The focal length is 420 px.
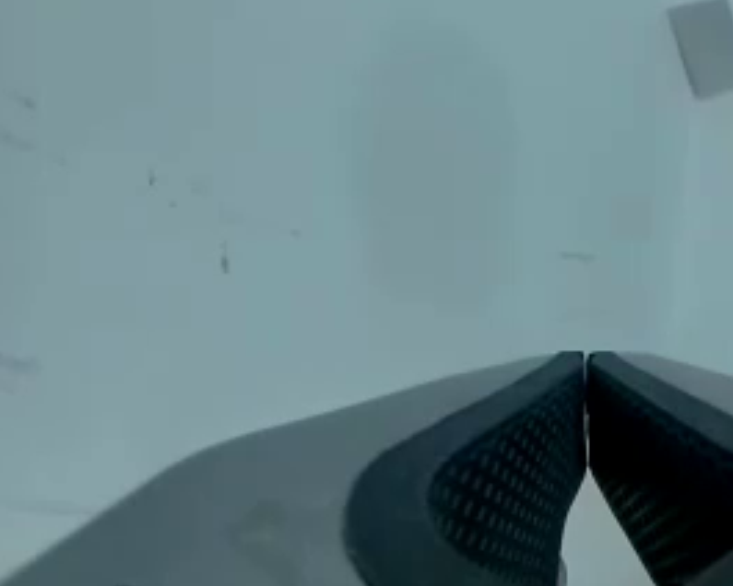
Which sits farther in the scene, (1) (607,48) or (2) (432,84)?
(1) (607,48)

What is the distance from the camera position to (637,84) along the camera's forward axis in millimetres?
565

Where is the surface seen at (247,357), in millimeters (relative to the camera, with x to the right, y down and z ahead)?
(-109, 61, 432)

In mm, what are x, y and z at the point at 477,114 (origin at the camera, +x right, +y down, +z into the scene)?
(121, -211, 466)

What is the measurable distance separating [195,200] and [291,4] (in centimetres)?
20.0

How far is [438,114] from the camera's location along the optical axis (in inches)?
17.66

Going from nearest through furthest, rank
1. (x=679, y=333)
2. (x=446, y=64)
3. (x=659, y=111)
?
(x=446, y=64)
(x=659, y=111)
(x=679, y=333)

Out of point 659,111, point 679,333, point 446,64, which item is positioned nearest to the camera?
point 446,64

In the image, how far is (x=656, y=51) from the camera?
0.569 m

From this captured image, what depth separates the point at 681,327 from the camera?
27.82 inches

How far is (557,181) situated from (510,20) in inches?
9.41

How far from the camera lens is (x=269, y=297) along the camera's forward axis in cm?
42.8

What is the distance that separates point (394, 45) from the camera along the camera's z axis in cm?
41.0

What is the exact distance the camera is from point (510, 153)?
1.621 ft

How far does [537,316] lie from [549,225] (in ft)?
0.427

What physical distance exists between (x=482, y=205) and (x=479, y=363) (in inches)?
7.82

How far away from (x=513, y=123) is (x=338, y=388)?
1.225 ft

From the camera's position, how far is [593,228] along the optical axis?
57.8 cm

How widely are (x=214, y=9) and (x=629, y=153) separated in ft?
2.088

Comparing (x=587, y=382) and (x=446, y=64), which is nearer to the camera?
(x=587, y=382)

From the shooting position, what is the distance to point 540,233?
1.764 feet

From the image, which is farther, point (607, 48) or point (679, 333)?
point (679, 333)

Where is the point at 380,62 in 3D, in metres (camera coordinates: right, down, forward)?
(-0.001, -0.235, 0.411)
